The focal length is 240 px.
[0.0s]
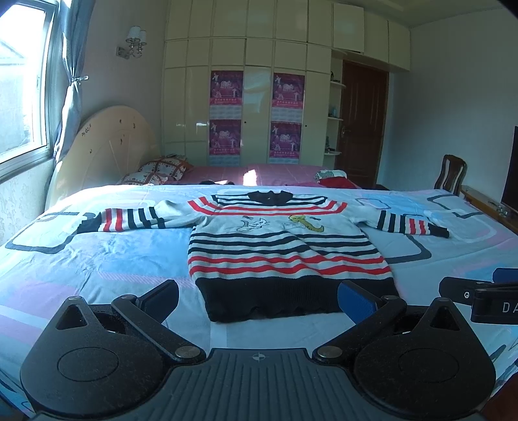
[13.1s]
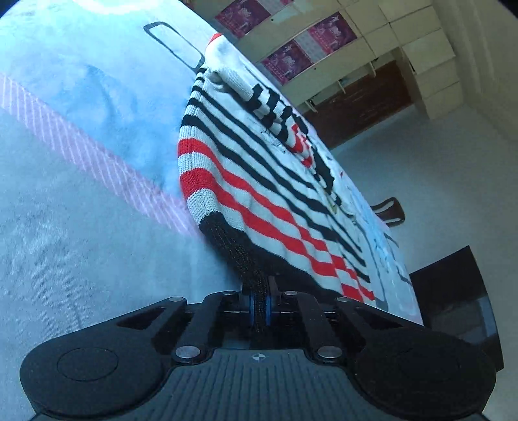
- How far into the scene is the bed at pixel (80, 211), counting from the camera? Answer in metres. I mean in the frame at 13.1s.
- About 0.09 meters.
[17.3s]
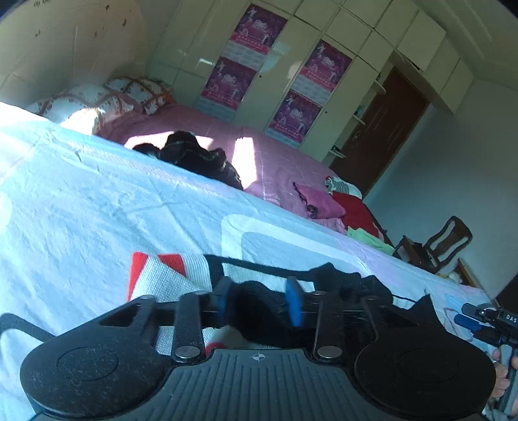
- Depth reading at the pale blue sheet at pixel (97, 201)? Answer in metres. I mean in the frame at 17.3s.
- Its depth is about 0.23 meters.
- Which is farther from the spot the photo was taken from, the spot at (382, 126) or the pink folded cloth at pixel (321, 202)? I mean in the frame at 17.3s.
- The spot at (382, 126) lies farther out.
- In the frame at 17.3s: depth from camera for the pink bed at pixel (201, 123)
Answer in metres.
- That's 1.53 meters.
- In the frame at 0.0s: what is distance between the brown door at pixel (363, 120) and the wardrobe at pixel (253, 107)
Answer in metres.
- About 1.77 meters, straight-line.
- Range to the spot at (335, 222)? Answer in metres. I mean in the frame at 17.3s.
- I'd say 1.13 meters.
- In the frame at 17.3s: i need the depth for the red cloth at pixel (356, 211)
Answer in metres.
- 1.33 meters or so.
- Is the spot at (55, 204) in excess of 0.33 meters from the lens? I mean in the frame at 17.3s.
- no
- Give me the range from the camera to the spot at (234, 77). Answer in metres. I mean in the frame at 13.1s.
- 0.29 meters, roughly.
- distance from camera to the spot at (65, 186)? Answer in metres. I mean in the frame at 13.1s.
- That's 0.09 meters.
